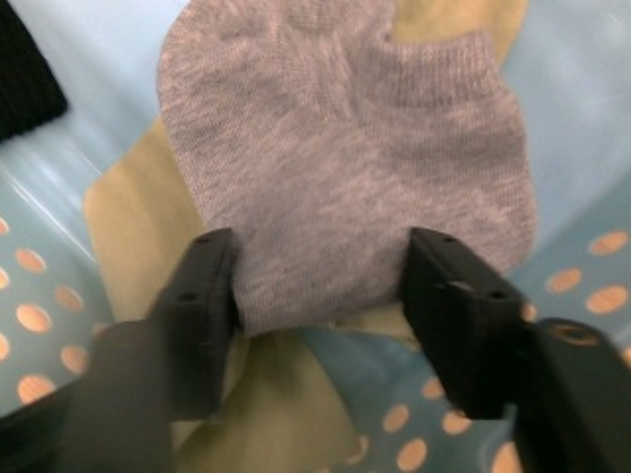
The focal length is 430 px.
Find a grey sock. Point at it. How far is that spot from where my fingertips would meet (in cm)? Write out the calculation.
Where the fingertips would meet: at (317, 261), depth ≈ 11.2 cm
Grey sock: at (350, 148), depth ≈ 9.7 cm
Forward = object depth − fingertip depth = 9.7 − 11.2 = -1.5 cm
Right of the fingertips ≈ 0.6 cm
Down from the fingertips ≈ -2.6 cm
Total distance = √(forward² + right² + down²) = √((-1.5)² + 0.6² + (-2.6)²) = 3.1 cm
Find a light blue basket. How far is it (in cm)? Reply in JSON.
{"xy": [604, 64], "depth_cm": 12.7}
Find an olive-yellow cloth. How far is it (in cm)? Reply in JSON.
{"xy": [282, 430], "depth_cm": 12.1}
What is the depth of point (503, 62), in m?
0.128
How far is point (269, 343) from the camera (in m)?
0.127
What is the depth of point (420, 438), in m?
0.110
